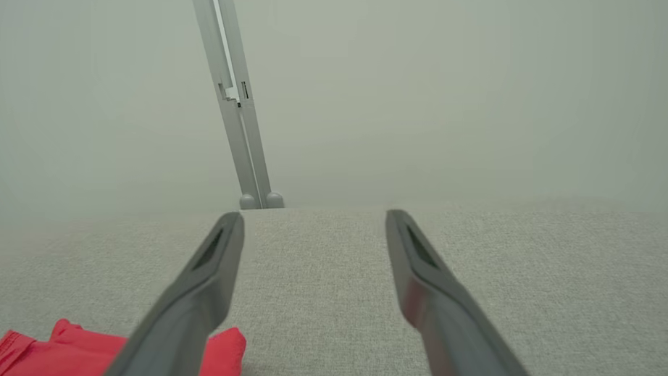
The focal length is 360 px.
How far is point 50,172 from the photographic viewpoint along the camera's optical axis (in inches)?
33.64

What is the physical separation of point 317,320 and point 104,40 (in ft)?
2.49

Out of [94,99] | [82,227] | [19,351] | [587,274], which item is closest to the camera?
[19,351]

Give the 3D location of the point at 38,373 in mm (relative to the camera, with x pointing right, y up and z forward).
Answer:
(-208, -132, 226)

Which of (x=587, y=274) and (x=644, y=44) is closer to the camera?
(x=587, y=274)

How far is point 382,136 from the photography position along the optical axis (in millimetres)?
777

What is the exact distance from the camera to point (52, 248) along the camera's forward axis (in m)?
0.46

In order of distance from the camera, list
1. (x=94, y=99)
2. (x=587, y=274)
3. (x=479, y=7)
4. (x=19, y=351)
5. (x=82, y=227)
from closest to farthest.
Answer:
1. (x=19, y=351)
2. (x=587, y=274)
3. (x=82, y=227)
4. (x=479, y=7)
5. (x=94, y=99)

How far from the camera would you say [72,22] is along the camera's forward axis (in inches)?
27.45

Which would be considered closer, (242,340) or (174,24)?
(242,340)

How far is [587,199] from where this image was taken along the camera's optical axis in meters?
0.48

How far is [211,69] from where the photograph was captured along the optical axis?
2.407 ft

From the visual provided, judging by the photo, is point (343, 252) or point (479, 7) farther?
point (479, 7)

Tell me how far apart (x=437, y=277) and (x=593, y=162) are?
877 mm

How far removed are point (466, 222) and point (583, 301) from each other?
0.15 m

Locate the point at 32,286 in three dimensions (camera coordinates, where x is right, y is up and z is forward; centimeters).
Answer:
(-34.8, -11.4, 37.3)

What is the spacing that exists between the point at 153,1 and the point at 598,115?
0.91 meters

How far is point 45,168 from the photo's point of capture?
84.9cm

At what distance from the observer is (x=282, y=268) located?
36.6 centimetres

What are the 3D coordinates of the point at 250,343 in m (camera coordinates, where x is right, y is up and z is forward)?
(-0.067, -0.126, 0.281)

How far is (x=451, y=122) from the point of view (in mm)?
760

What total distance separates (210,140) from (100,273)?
47.0 centimetres

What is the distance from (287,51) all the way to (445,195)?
18.36 inches
